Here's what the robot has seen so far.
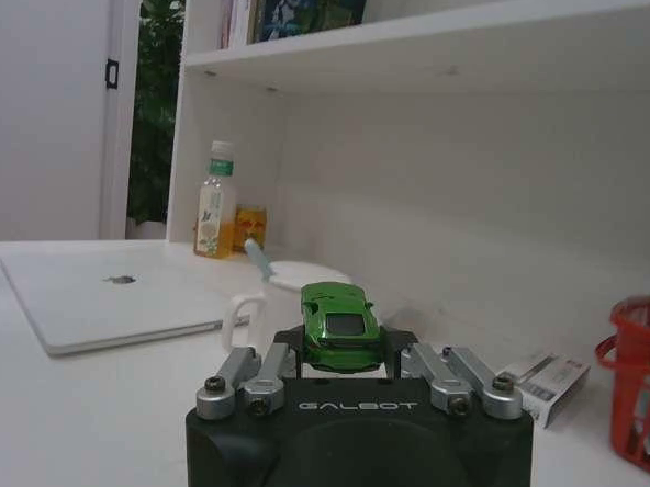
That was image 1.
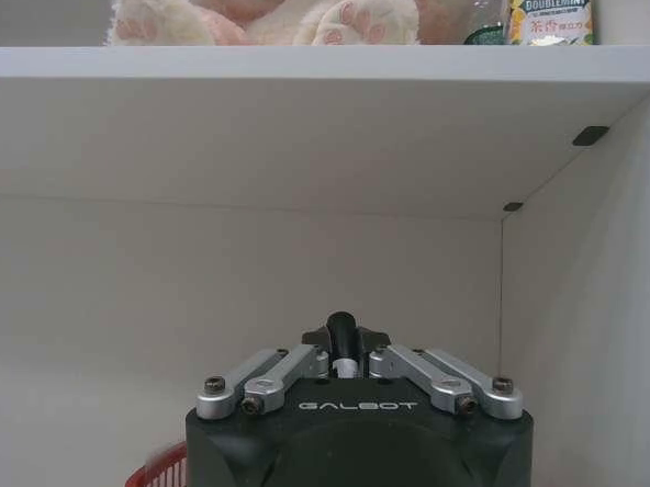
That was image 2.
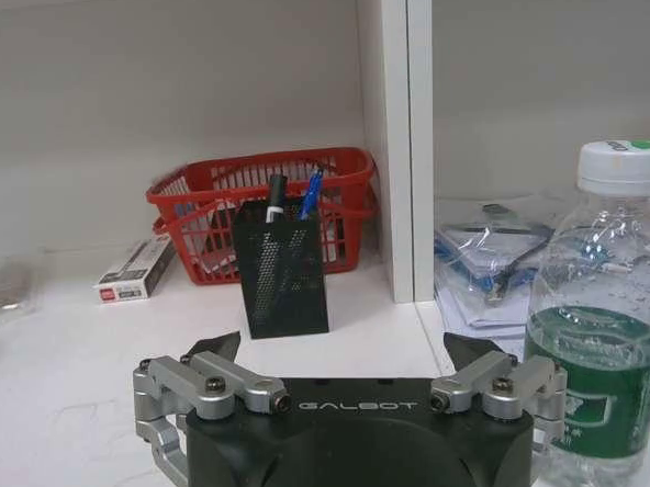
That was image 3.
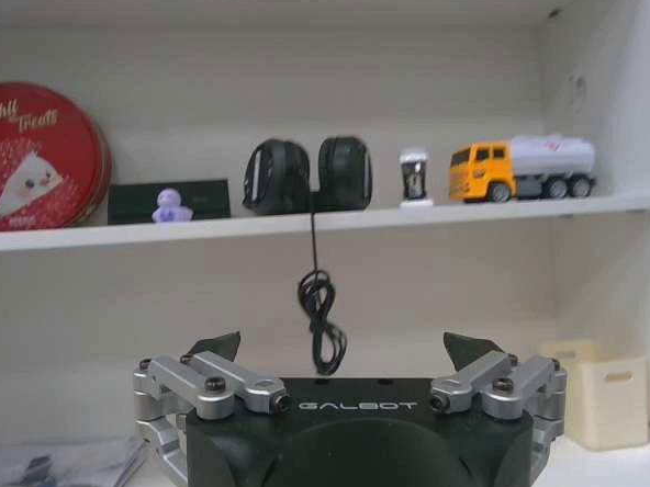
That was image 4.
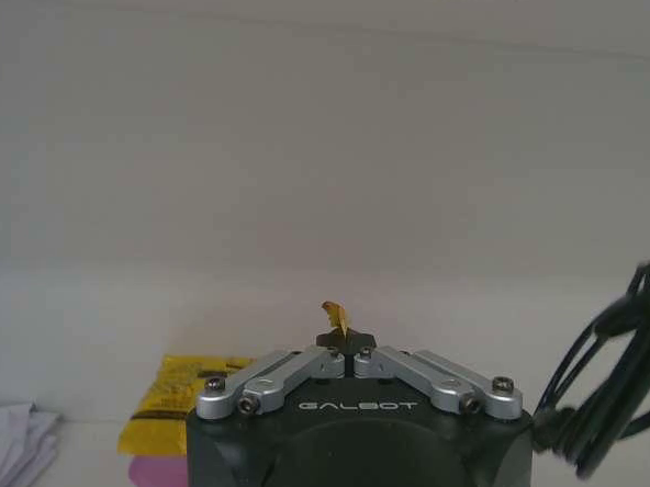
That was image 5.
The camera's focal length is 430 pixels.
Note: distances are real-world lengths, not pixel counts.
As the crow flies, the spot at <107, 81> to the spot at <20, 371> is 0.291 meters.
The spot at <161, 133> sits 0.382 meters from the camera.
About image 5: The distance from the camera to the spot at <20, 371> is 0.415 meters.
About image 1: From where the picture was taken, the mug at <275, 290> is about 0.371 meters away.
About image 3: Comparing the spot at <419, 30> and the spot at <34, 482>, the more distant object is the spot at <419, 30>.
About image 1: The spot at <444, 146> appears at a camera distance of 0.652 meters.
